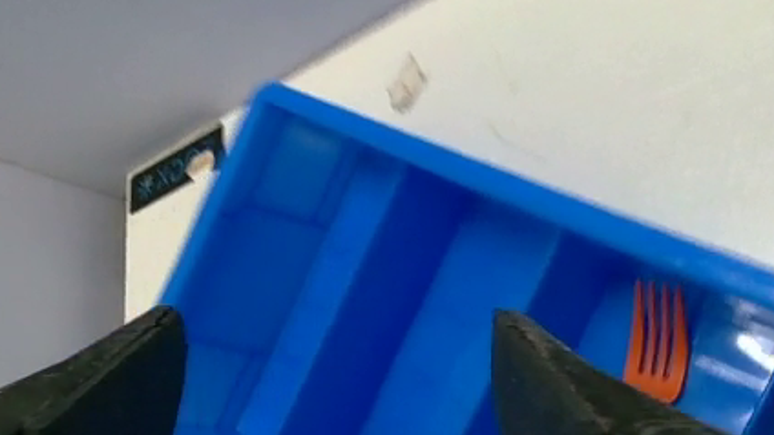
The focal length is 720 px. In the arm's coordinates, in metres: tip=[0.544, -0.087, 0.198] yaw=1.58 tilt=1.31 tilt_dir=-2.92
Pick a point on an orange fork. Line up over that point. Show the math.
Orange fork: pixel (658, 339)
Going straight down, the gripper lands at: (628, 413)
Gap right in the image ≈ 0.017 m
Gap up in the image ≈ 0.027 m
Image right, in the arm's axes = (cos(yaw), sin(yaw)) = (cos(1.58), sin(1.58)) = (-0.009, 1.000)
Image up, in the arm's axes = (-sin(yaw), cos(yaw)) = (-1.000, -0.009)
Move = gap right · image right + gap up · image up = 0.017 · (-0.009, 1.000) + 0.027 · (-1.000, -0.009) = (-0.027, 0.017) m
Target = tip + move = (0.544, -0.087) + (-0.027, 0.017) = (0.517, -0.070) m
Distance to move = √((-0.027)² + 0.017²) = 0.032 m
Lined up before the move (within 0.02 m)? 0.032 ≥ 0.02, so no
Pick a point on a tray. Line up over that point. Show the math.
Tray: pixel (393, 328)
Going straight down, the gripper lands at: (628, 413)
Gap right in the image ≈ -0.103 m
Gap up in the image ≈ 0.047 m
Image right, in the arm's axes = (cos(yaw), sin(yaw)) = (cos(1.58), sin(1.58)) = (-0.009, 1.000)
Image up, in the arm's axes = (-sin(yaw), cos(yaw)) = (-1.000, -0.009)
Move = gap right · image right + gap up · image up = -0.103 · (-0.009, 1.000) + 0.047 · (-1.000, -0.009) = (-0.046, -0.103) m
Target = tip + move = (0.544, -0.087) + (-0.046, -0.103) = (0.498, -0.190) m
Distance to move = √((-0.046)² + (-0.103)²) = 0.113 m
Lined up before the move (within 0.02 m)? 0.113 ≥ 0.02, so no
